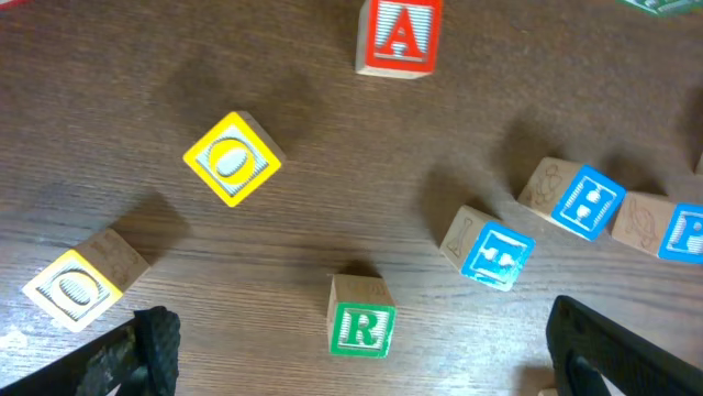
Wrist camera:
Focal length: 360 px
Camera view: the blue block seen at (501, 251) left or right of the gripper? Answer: right
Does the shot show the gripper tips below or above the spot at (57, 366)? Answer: above
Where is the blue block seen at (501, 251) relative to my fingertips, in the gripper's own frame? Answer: right 7.5 cm, then down 2.9 cm, then forward 7.6 cm
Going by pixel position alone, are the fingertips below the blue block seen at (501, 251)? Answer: yes
